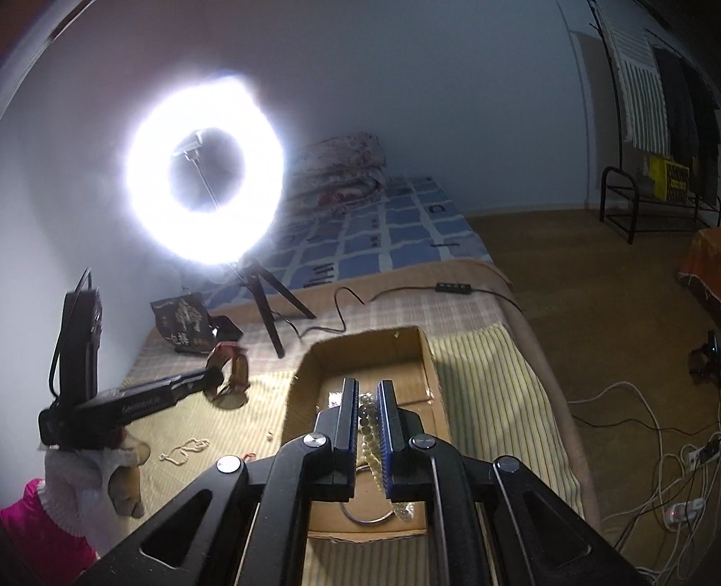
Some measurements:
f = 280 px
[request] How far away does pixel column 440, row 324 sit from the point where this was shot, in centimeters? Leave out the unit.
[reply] 45.2
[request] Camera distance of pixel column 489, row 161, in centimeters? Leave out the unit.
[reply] 138.1
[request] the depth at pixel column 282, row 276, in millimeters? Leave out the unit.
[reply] 801
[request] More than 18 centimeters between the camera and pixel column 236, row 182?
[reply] Yes
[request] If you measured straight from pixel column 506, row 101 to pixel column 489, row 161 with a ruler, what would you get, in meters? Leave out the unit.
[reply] 0.426
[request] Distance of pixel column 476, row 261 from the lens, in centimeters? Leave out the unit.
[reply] 57.9
